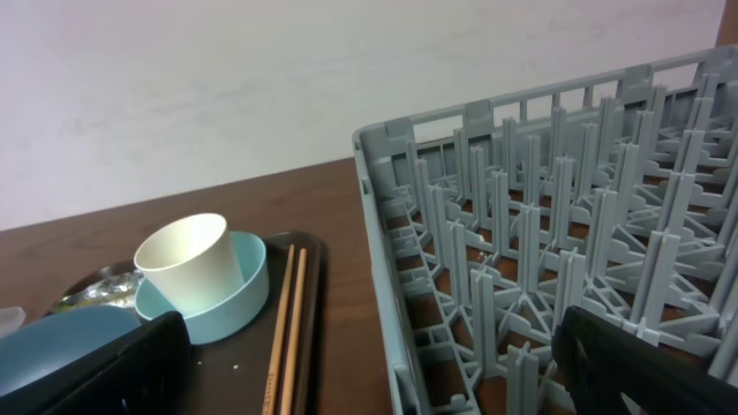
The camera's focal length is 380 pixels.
### What's the depth of point [118, 117] in this frame in cm?
about 57.5 centimetres

### How far back from the lens is point [197, 176] in cm?
about 63.1 centimetres

### Check the photo: how much farther is point [277, 241] than point [670, 376] in cm?
about 38.0 centimetres

### What distance is point [563, 386] from the camera at in cm?
about 8.6 centimetres

### how far apart point [326, 211] and point [118, 117]
[cm]
about 37.4 centimetres

### How far is point [326, 211] from where the picture was taken in cm?
about 48.8 centimetres

### Has point [679, 324] got more than 50 centimetres of space between it and the camera? True or false?
false

### If you stretched a string from point [277, 241] straight to point [197, 176], how long would it be in cm?
about 27.8 centimetres

